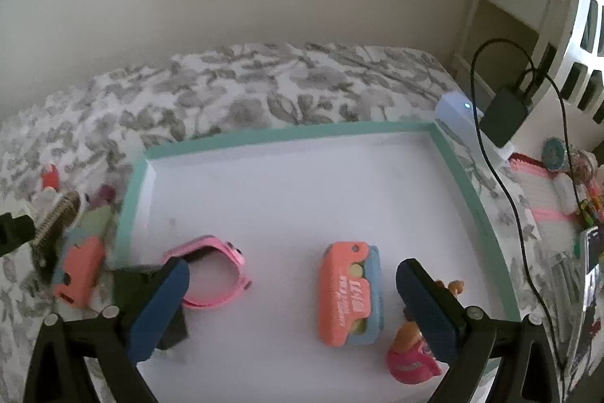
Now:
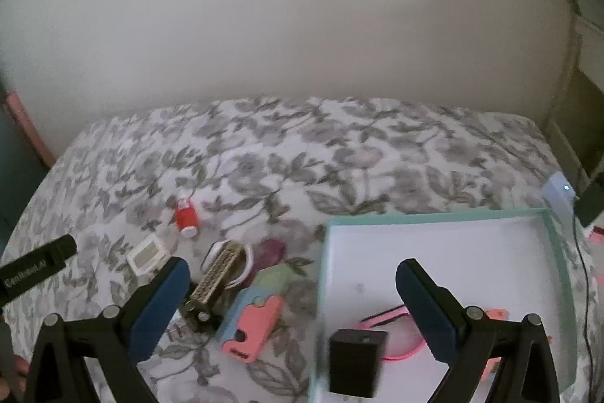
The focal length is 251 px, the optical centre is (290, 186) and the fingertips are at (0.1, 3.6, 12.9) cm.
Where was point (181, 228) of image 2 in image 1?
[43, 190]
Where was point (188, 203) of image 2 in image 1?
[53, 168]
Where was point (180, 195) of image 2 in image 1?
[48, 163]
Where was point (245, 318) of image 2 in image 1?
[69, 260]
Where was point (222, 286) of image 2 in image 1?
[56, 233]
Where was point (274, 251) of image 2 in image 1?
[103, 196]
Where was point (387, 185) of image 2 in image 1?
[218, 117]
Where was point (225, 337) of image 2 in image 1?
[54, 281]
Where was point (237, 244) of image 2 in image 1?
[72, 192]
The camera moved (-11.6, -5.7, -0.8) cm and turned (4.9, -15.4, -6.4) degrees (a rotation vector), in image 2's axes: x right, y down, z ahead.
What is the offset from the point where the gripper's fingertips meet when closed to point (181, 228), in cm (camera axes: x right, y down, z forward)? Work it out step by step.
Same point in image 1: (43, 190)
Lens distortion: too large to triangulate
Estimated depth ≈ 28.3 cm
Right of the camera ≈ -13.3 cm
Down from the camera ≈ 5.2 cm
Offset = (right, down, depth) − fingertips = (-13.3, 5.2, 28.3) − (0.1, 3.6, 12.9) = (-13.4, 1.6, 15.4) cm
Between the fingers? no
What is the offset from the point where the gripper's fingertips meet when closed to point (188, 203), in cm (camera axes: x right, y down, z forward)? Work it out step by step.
Same point in image 1: (53, 168)
Lens distortion: too large to triangulate
Estimated depth ≈ 31.0 cm
Right of the camera ≈ -13.4 cm
Down from the camera ≈ 2.2 cm
Offset = (right, down, depth) − fingertips = (-13.4, 2.2, 31.0) − (0.1, 3.6, 12.9) = (-13.5, -1.4, 18.1) cm
Between the fingers? no
